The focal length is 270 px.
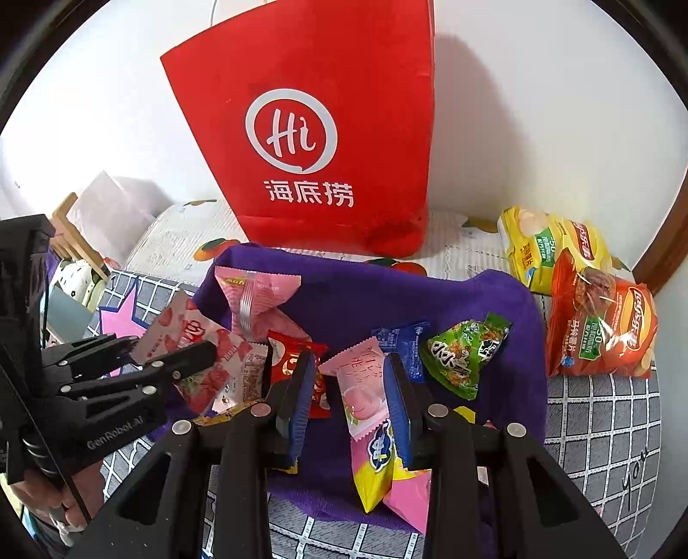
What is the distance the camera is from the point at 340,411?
0.681 ft

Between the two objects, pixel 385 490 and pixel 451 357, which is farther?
pixel 451 357

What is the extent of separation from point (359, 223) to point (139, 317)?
328 millimetres

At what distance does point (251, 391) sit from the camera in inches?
8.18

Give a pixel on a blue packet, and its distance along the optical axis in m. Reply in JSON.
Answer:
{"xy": [400, 340], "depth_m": 0.215}

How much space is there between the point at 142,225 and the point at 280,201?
409 millimetres

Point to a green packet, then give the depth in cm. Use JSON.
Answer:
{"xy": [464, 353], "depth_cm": 18.1}

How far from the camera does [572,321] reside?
0.577 ft

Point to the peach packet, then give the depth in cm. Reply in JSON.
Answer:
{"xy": [365, 396], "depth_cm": 17.3}

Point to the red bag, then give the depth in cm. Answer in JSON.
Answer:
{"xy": [322, 129], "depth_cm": 17.6}

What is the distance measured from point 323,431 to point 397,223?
0.659 ft

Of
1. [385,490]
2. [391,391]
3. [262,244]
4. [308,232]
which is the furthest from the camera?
[262,244]

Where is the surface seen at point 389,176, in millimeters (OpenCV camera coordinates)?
(34, -96, 204)

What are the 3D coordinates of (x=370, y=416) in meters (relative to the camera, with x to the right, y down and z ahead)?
(0.014, 0.083, 0.162)

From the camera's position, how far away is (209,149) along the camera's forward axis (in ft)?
0.701

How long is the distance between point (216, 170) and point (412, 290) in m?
0.240

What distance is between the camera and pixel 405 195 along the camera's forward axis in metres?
0.217

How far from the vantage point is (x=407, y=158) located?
18.5 centimetres

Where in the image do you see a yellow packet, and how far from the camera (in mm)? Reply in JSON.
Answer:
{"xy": [374, 473], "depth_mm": 146}

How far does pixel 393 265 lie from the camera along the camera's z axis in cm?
29.7

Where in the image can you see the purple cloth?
(494,310)

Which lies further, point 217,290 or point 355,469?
point 217,290

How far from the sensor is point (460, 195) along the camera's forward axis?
12.66 inches
